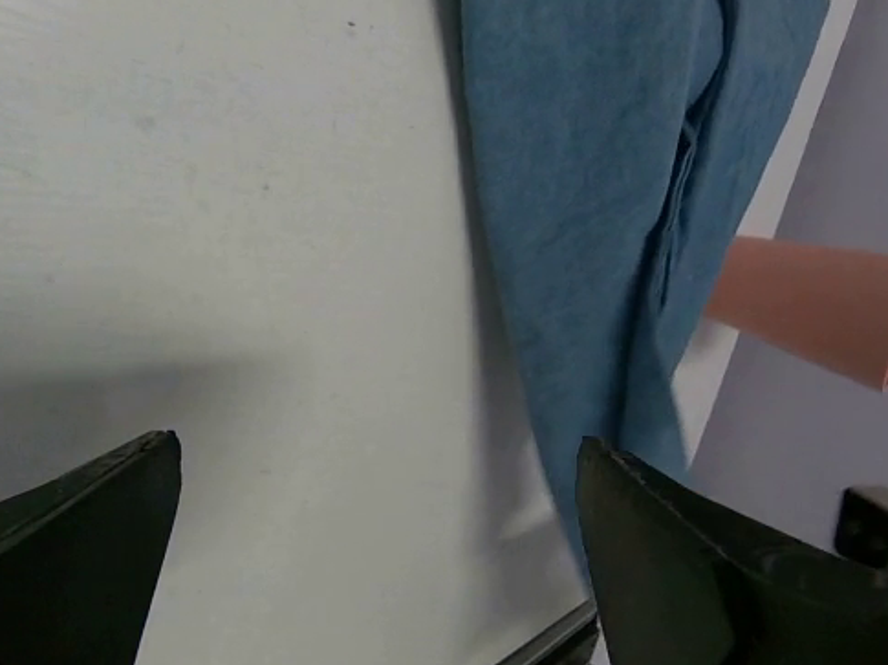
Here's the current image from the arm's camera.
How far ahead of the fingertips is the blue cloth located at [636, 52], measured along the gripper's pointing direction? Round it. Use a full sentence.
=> In the gripper's forward direction, the gap from the tips to the blue cloth located at [636, 52] measures 18 cm.
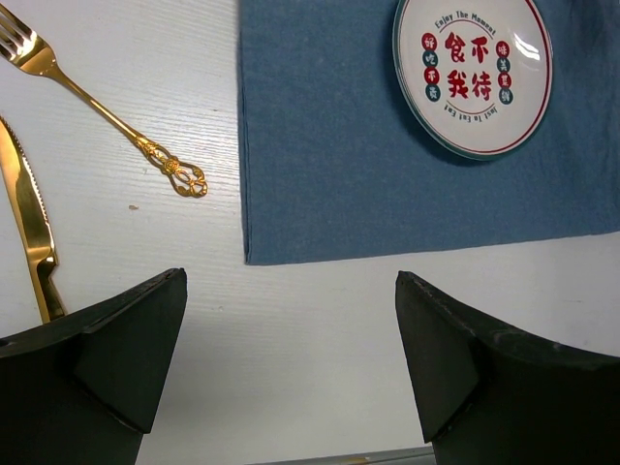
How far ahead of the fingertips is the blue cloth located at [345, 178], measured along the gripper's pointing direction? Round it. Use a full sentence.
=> In the gripper's forward direction, the gap from the tips to the blue cloth located at [345, 178] measures 18 cm.
